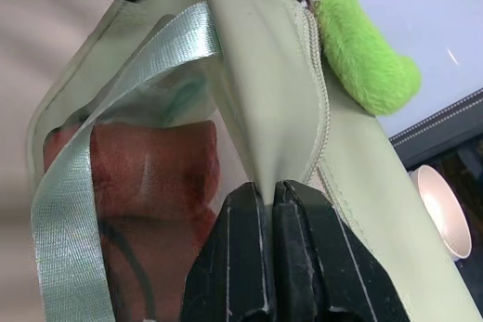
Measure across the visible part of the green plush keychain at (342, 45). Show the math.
Real span ~ 2.3 cm
Endpoints: (327, 59), (370, 21)
Span in the image = sqrt((370 - 327)**2 + (59 - 21)**2) = 57 px
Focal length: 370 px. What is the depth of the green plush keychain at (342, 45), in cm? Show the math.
Depth = focal length * real span / span in the image = 370 * 2.3 / 57 = 14.9 cm
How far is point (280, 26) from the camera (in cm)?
11.9
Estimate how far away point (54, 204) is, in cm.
12.1
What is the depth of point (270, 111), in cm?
9.5
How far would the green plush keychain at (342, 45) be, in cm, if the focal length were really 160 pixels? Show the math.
Depth = focal length * real span / span in the image = 160 * 2.3 / 57 = 6.5 cm
